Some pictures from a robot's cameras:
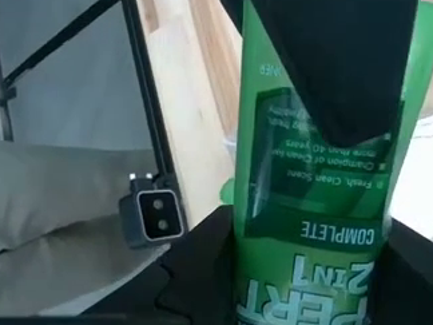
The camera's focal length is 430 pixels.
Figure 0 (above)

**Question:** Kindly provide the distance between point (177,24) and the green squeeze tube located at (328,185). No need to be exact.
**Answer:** Around 15 inches.

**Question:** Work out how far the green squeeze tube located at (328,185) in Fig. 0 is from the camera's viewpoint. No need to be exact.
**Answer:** Approximately 3 inches.

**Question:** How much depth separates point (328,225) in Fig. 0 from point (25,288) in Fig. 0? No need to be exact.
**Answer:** 33 inches farther.

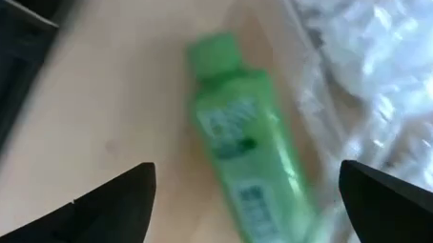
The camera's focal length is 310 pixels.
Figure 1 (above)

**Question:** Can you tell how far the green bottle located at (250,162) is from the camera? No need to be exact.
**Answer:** The depth is 5 inches.

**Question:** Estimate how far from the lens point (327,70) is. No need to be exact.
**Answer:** Roughly 6 inches.

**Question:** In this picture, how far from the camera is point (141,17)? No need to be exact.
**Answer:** Estimated at 6 inches.

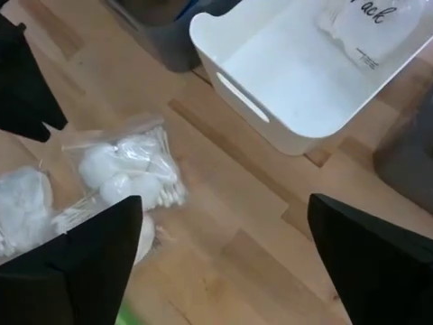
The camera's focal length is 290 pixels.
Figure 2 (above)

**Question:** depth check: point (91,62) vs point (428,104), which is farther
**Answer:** Point (91,62) sits farther back.

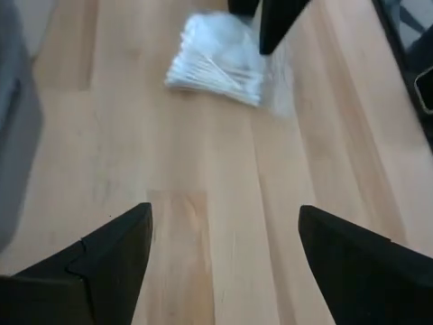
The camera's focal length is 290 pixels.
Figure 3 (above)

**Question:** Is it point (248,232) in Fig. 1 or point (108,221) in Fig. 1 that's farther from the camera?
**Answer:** Point (248,232) in Fig. 1.

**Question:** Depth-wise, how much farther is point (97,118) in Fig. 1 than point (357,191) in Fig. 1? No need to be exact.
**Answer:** My estimate is 2 inches.

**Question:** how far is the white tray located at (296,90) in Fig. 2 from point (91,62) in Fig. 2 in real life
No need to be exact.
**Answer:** The distance is about 9 inches.

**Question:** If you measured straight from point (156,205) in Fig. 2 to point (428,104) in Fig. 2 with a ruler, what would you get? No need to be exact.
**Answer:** 10 inches

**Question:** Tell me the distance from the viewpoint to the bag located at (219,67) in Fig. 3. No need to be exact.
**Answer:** Looks like 10 inches.

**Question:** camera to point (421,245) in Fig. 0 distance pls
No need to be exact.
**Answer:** I'd say 3 inches.

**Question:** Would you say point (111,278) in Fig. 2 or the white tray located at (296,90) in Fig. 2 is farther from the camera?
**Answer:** Farther: the white tray located at (296,90) in Fig. 2

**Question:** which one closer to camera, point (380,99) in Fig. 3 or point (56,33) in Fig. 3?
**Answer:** Point (56,33) in Fig. 3 is closer to the camera.

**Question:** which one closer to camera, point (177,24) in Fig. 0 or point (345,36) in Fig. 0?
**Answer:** Point (345,36) in Fig. 0 sits closer.

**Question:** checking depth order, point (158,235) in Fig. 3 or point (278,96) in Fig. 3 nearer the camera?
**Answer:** Should be point (158,235) in Fig. 3.

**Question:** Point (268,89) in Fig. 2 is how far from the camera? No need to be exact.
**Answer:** I'd estimate 11 inches.

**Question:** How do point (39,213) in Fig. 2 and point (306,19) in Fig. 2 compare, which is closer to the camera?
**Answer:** Point (39,213) in Fig. 2 is closer.

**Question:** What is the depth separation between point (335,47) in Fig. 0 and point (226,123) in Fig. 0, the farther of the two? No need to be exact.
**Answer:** Approximately 13 inches.

